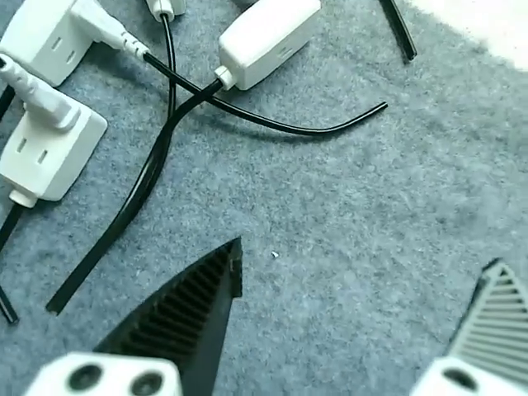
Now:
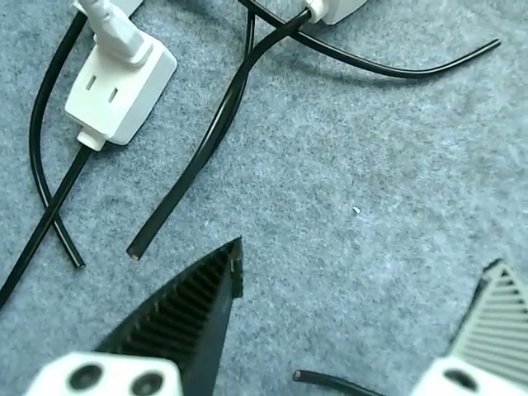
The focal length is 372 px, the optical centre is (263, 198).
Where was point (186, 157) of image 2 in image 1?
[117, 211]
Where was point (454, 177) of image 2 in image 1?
[358, 221]
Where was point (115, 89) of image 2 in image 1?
[45, 151]
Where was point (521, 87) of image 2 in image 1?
[409, 141]
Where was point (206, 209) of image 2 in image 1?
[137, 259]
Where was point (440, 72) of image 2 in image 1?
[341, 129]
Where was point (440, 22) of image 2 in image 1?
[338, 87]
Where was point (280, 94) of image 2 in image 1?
[203, 150]
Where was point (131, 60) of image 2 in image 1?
[59, 125]
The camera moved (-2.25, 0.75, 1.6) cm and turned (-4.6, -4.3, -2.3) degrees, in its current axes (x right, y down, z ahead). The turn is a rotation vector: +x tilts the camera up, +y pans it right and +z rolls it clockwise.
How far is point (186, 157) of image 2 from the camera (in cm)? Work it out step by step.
In image 1: (117, 211)
Lens distortion: small
Without the rotation = (117, 211) rotated by (4.6, 4.3, 2.3) degrees = (148, 176)
Disparity in x = 148 - 186 = -38 px
Pixels from centre = 148 - 263 = -115 px
Depth = (focal length * move right - pixels from centre * move ahead) / disparity = (372 * (-2.25) - (-115) * 1.6) / (-38) = (-837 - (-184)) / (-38) = -653 / (-38) = 17.2 cm
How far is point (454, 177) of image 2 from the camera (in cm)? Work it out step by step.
In image 1: (358, 221)
Lens distortion: small
Without the rotation = (358, 221) rotated by (4.6, 4.3, 2.3) degrees = (388, 196)
Disparity in x = 388 - 454 = -66 px
Pixels from centre = 388 - 263 = 125 px
Depth = (focal length * move right - pixels from centre * move ahead) / disparity = (372 * (-2.25) - 125 * 1.6) / (-66) = (-837 - 200) / (-66) = -1037 / (-66) = 15.7 cm
